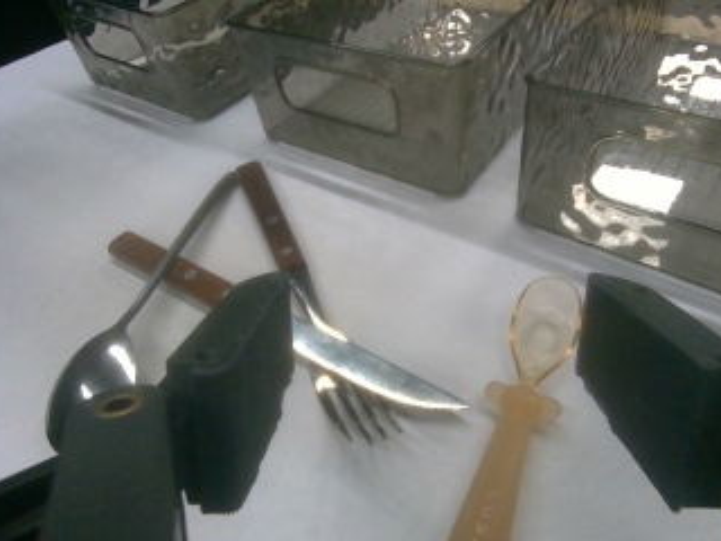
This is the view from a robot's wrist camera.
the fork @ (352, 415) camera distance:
0.18 meters
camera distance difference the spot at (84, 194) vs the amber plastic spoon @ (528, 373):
0.13 meters
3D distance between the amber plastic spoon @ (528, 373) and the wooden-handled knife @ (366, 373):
0.06 meters
